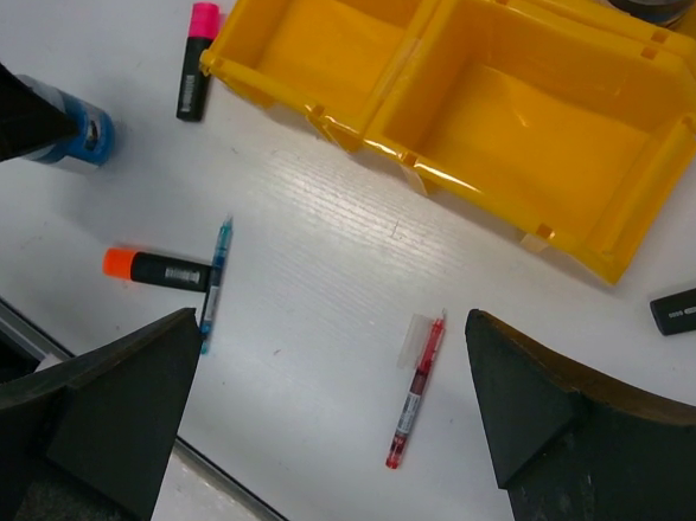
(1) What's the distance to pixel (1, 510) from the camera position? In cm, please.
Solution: 7 cm
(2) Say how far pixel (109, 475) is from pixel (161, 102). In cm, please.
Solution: 41 cm
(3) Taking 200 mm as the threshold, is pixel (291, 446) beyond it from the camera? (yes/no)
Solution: Yes
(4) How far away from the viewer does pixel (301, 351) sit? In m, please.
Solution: 0.37 m
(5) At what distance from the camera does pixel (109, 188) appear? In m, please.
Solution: 0.44 m
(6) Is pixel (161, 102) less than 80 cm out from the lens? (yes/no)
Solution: Yes
